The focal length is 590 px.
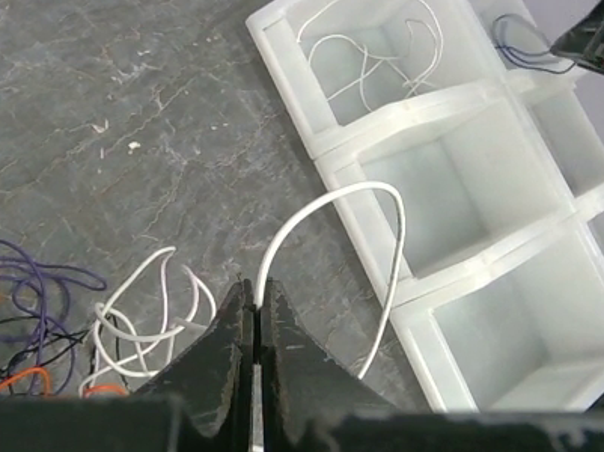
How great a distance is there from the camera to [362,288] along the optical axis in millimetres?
454

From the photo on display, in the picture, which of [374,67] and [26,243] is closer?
[26,243]

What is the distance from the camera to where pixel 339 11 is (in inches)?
19.08

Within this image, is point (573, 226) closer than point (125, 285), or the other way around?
point (125, 285)

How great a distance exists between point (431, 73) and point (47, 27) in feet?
1.072

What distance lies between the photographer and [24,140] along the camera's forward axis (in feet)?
1.162

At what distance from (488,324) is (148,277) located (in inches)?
11.63

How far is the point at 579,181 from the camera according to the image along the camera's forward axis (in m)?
0.640

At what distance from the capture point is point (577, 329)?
507mm

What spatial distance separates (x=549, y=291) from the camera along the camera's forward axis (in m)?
0.517

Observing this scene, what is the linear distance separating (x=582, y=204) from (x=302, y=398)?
19.14 inches

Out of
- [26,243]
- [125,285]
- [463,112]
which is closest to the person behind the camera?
[26,243]

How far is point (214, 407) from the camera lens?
0.242 feet

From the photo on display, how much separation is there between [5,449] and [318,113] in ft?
1.356

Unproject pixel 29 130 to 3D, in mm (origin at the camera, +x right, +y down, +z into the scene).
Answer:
(-171, -60, 358)

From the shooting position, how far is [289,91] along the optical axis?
0.436 metres

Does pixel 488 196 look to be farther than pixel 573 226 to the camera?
Yes

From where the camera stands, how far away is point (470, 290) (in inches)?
16.03

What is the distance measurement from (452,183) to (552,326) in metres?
0.151

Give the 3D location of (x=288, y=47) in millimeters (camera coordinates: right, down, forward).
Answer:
(-11, -133, 438)

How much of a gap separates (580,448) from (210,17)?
474 mm

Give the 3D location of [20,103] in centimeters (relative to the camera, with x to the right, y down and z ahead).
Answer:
(-17.8, -7.7, 36.0)

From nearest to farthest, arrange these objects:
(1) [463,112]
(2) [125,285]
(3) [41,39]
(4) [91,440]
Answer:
1. (4) [91,440]
2. (2) [125,285]
3. (3) [41,39]
4. (1) [463,112]
